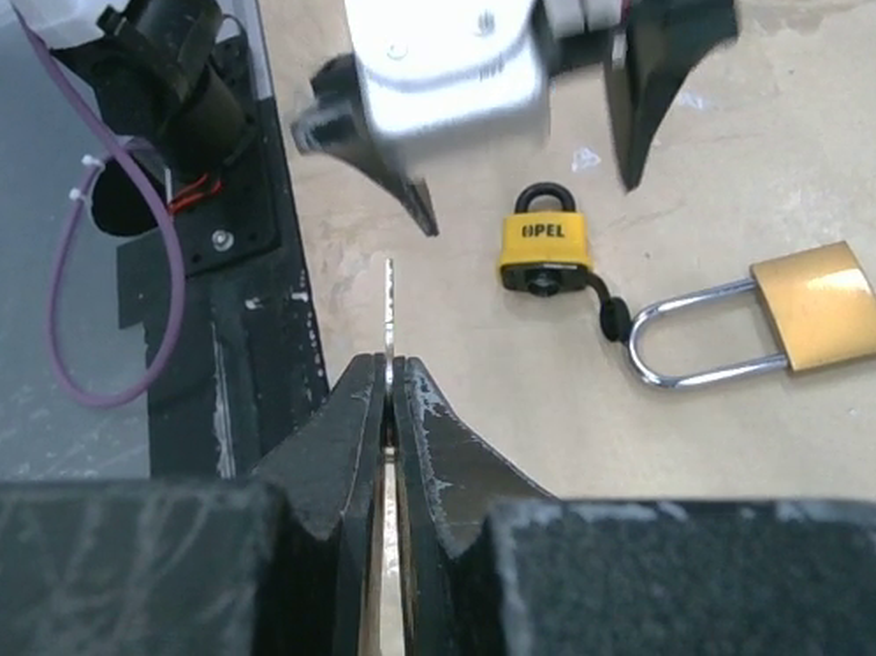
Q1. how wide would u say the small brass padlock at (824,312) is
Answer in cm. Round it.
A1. 5

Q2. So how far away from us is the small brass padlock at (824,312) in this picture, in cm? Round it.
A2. 35

